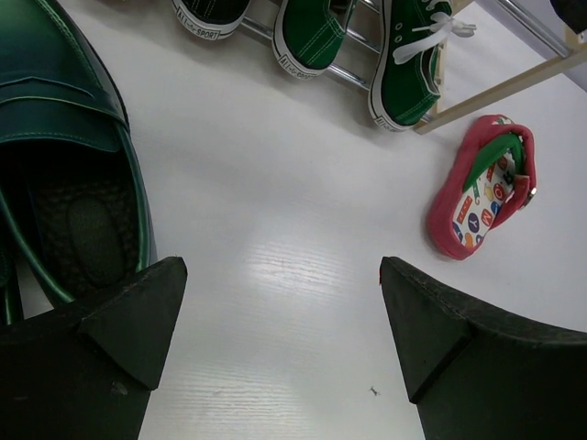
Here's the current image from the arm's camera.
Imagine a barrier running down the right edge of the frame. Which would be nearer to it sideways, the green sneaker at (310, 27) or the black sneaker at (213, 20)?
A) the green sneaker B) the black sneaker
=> A) the green sneaker
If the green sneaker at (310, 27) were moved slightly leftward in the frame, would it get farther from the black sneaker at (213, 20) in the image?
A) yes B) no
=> B) no
